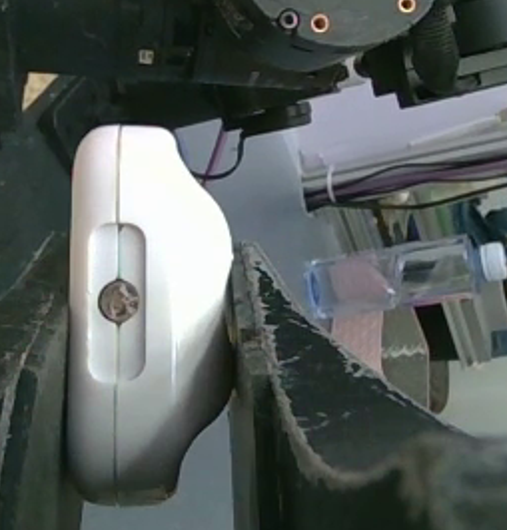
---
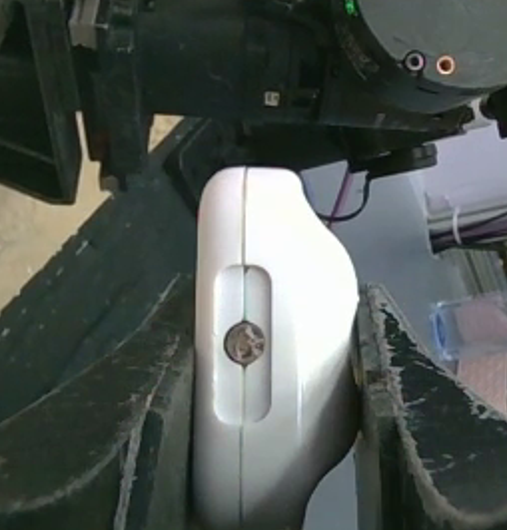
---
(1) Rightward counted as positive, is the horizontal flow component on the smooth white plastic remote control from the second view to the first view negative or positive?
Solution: negative
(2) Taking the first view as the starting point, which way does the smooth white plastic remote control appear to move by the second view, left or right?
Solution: right
